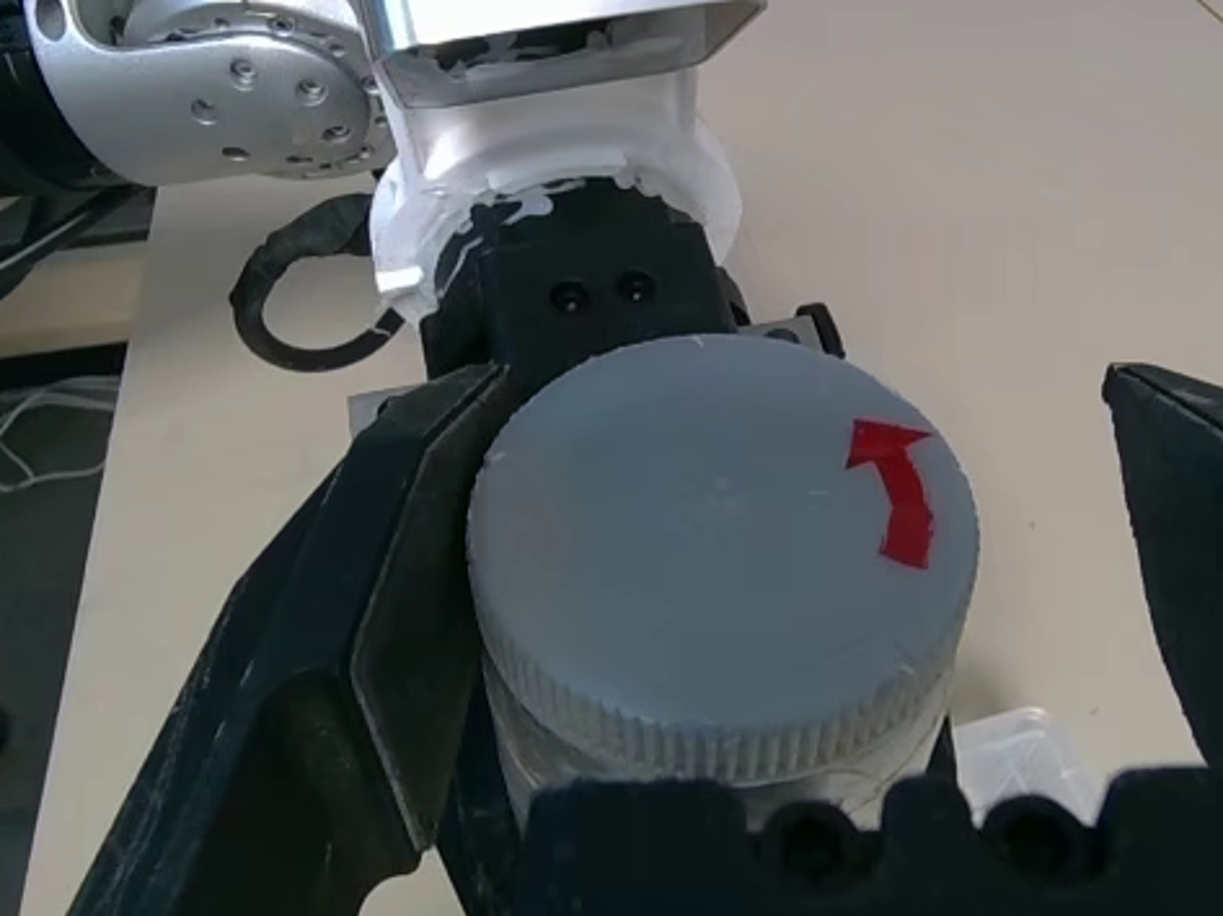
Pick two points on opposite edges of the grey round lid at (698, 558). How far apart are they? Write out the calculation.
Physical size ~ 4.8 cm
Edge pixels: (469, 558), (976, 558)
Size in the image = 976 - 469 = 507 px
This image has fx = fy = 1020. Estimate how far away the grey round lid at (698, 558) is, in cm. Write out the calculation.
Depth = focal length * physical size / size in the image = 1020 * 4.8 / 507 = 9.7 cm
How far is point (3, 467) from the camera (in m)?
1.097
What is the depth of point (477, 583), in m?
0.094
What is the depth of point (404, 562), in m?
0.087
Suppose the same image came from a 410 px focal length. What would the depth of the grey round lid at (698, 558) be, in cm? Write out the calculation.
Depth = focal length * physical size / size in the image = 410 * 4.8 / 507 = 3.9 cm
